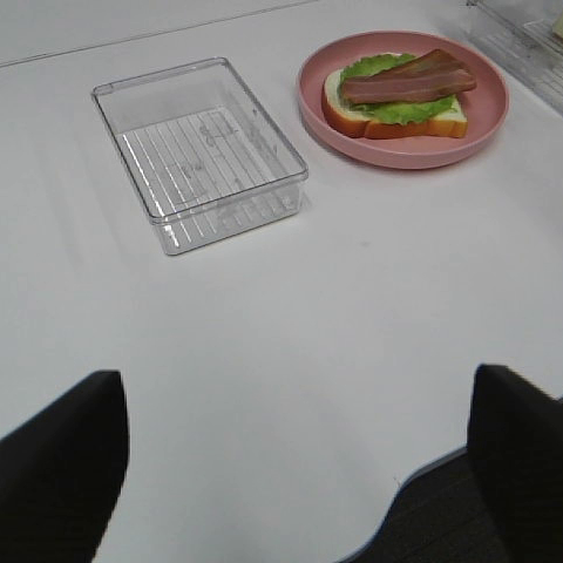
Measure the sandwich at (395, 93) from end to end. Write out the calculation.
Real size ≈ 13.6 cm
Opposite edges: (321, 95), (458, 93)
Apparent size = √((458 − 321)² + (95 − 93)²) = 137 px
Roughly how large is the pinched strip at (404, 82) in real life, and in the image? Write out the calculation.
Real size ≈ 12.7 cm
Opposite edges: (348, 99), (465, 65)
Apparent size = √((465 − 348)² + (99 − 65)²) = 122 px
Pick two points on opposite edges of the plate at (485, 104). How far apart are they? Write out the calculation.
Real size ≈ 20.3 cm
Opposite edges: (299, 99), (508, 99)
Apparent size = 508 − 299 = 209 px
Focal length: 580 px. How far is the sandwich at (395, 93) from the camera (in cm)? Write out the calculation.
Distance from the camera = focal length × real size / apparent size = 580 × 13.6 / 137 = 57.6 cm
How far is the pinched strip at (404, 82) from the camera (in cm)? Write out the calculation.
Distance from the camera = focal length × real size / apparent size = 580 × 12.7 / 122 = 60.4 cm
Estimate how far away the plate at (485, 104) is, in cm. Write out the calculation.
Distance from the camera = focal length × real size / apparent size = 580 × 20.3 / 209 = 56.3 cm
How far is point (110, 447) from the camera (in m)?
0.109
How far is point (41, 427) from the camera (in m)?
0.092
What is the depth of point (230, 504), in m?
0.345
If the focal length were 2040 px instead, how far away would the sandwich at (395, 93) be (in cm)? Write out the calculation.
Distance from the camera = focal length × real size / apparent size = 2040 × 13.6 / 137 = 202.5 cm
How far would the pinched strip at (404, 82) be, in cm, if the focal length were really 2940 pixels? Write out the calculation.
Distance from the camera = focal length × real size / apparent size = 2940 × 12.7 / 122 = 306.0 cm
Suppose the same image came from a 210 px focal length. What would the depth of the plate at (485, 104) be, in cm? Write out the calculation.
Distance from the camera = focal length × real size / apparent size = 210 × 20.3 / 209 = 20.4 cm
